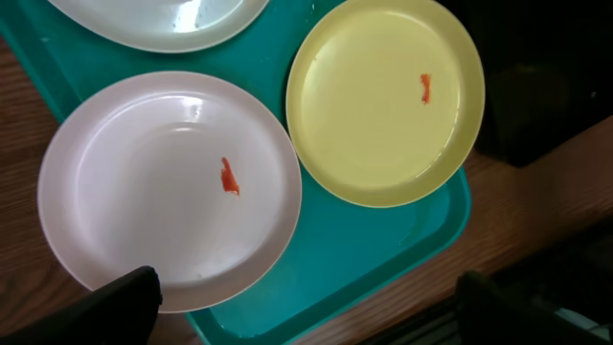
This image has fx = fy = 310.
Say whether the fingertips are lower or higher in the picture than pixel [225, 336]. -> higher
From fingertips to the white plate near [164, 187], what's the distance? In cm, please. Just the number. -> 19.2
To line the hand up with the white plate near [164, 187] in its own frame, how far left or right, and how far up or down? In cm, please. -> 11.4 left; 4.7 down
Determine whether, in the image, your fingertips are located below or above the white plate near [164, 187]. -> below
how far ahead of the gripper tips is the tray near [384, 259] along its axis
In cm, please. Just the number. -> 18.6
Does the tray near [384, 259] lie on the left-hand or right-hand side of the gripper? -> right
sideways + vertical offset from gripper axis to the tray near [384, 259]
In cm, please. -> 8.2 right; 15.4 down
